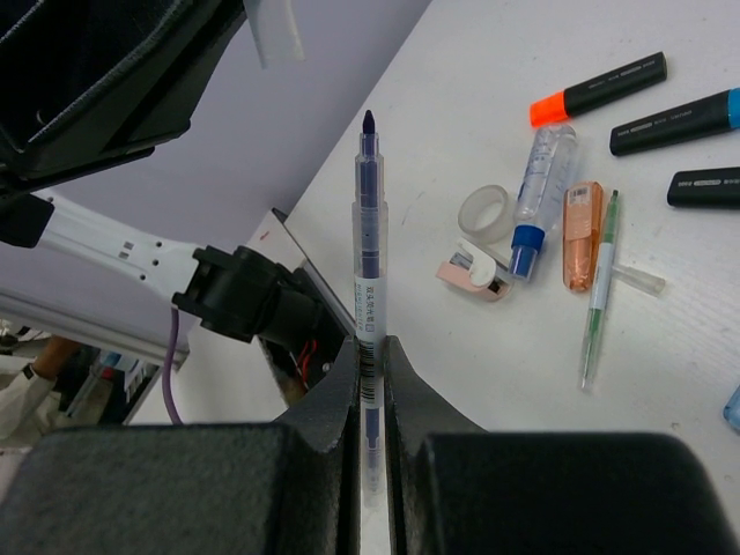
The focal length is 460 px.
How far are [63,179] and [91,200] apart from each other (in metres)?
0.602

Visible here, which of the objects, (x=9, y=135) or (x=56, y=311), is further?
(x=56, y=311)

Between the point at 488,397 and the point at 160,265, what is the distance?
31.6cm

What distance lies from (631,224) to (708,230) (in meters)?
0.046

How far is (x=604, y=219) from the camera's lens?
321 millimetres

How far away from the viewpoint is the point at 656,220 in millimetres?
299

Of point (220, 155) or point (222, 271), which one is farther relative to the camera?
point (220, 155)

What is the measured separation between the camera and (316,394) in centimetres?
9.8

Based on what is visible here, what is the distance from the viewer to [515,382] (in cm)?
32.6

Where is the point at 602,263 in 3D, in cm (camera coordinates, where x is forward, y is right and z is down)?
(30.6, 15.1, -1.5)

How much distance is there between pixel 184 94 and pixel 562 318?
10.93 inches

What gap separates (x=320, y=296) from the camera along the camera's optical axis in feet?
1.781

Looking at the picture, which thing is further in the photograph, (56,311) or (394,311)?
(56,311)

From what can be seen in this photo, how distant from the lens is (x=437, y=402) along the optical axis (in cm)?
9.4

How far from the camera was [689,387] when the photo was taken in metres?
0.249

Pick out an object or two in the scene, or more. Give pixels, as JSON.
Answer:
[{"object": "blue pen", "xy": [368, 231]}]

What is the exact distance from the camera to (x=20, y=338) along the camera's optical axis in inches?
49.59

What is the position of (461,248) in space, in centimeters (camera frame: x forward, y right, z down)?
(38.2, 6.9, -3.1)
